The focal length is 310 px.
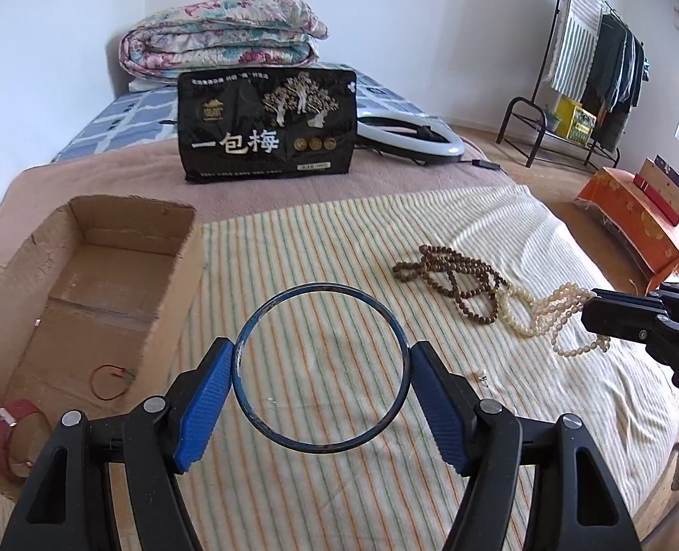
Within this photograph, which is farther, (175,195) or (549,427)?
(175,195)

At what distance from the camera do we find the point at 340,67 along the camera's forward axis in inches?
47.61

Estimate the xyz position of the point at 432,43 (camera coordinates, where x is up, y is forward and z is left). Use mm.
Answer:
(1341, 1349, -570)

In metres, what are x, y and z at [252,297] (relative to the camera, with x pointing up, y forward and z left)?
(-0.019, 0.252, 0.073)

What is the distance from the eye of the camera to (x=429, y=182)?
443 millimetres

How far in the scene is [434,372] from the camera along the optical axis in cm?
9.6

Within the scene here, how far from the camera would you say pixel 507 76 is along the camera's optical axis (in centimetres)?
157.4

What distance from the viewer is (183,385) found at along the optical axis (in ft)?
0.265

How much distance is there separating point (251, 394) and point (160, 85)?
42.82 inches

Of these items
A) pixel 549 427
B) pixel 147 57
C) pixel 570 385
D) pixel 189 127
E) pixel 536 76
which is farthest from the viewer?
pixel 536 76

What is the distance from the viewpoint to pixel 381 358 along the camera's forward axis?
233 millimetres

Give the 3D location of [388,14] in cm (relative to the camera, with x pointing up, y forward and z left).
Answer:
(137.9, 117.5, -28.8)

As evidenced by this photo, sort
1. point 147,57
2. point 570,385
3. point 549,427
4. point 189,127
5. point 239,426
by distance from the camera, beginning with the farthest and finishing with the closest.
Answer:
1. point 147,57
2. point 189,127
3. point 570,385
4. point 239,426
5. point 549,427

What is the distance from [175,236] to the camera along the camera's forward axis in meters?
0.249

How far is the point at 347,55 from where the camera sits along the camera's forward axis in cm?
132.8

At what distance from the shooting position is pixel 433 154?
0.467 meters

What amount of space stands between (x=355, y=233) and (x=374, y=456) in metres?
0.223

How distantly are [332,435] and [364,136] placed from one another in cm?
44.6

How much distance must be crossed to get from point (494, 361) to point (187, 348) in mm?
258

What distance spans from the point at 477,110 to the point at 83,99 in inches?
86.80

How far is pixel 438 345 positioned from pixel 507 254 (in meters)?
0.183

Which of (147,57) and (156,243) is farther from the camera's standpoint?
(147,57)

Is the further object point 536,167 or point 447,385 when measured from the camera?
point 536,167
